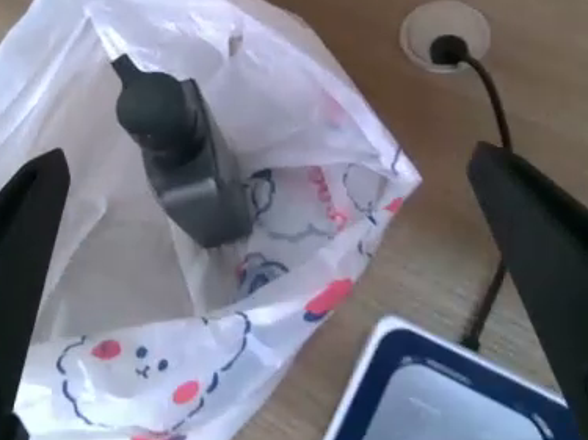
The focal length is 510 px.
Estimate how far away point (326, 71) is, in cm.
27.8
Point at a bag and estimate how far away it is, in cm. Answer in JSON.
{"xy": [118, 364], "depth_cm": 23.6}
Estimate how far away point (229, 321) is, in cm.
23.9
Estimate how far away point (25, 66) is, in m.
0.319
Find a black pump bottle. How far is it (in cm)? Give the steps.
Location: (182, 166)
Endpoints: (144, 165), (217, 129)
Size in the image = √((217 − 144)² + (165 − 129)²) = 81 px
True size ≈ 4.0 cm
Distance from the camera = focal length × true size / size in the image = 510 × 4.0 / 81 = 25.2 cm
